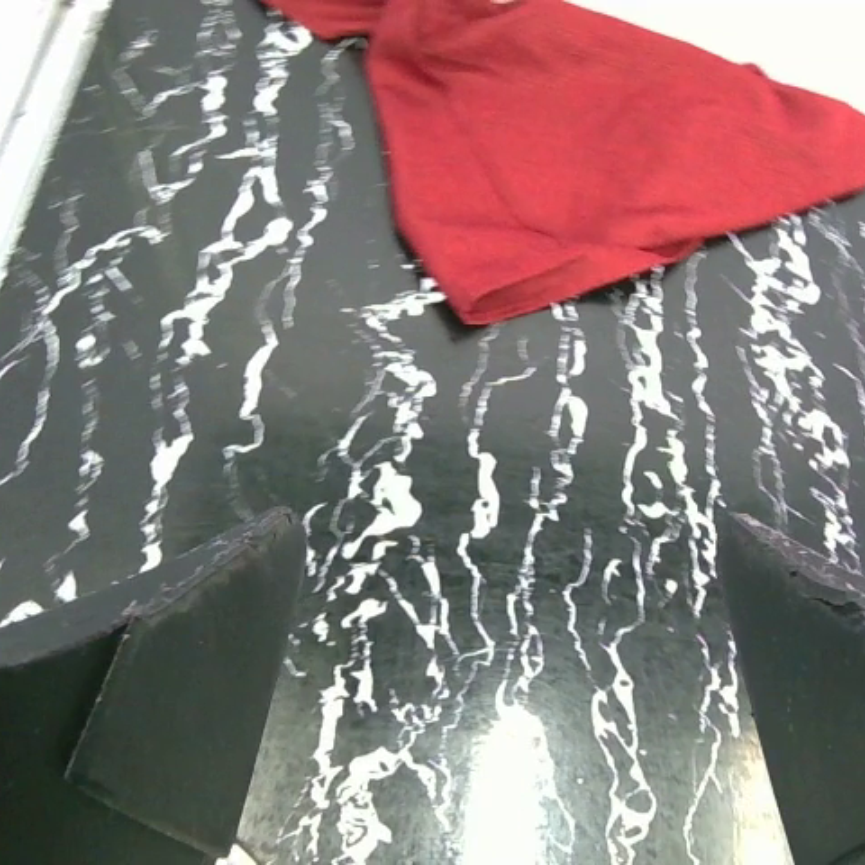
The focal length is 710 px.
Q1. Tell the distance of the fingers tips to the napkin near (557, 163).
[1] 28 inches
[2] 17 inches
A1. 2

